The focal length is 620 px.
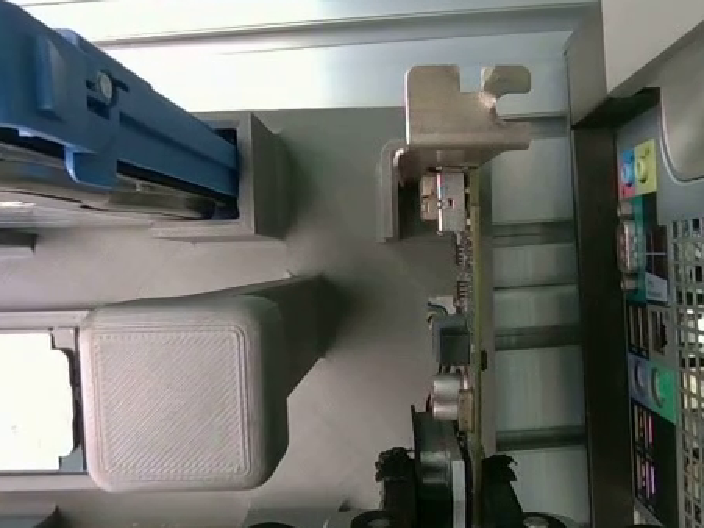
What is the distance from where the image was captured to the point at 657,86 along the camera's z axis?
169 millimetres

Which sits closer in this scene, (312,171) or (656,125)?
(656,125)

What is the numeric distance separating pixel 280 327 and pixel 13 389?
0.169m

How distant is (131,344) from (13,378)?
16.3cm

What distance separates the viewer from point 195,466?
0.303ft

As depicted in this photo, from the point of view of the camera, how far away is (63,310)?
0.783ft

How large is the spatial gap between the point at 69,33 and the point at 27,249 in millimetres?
157

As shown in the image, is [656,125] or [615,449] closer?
[656,125]

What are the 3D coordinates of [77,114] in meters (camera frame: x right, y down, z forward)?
(-0.042, -0.023, 0.100)

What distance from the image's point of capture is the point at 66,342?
0.747 ft

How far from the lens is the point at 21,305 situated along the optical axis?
0.788 ft

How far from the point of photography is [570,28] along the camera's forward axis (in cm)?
22.6

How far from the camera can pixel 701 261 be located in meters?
0.153

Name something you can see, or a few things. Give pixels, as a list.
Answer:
- gpu (461,305)

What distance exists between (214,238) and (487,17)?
0.129m

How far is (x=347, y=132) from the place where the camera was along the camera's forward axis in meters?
0.229

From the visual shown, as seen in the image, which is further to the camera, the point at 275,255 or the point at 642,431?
the point at 275,255

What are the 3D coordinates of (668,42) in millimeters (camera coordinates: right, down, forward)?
(70, -49, 132)
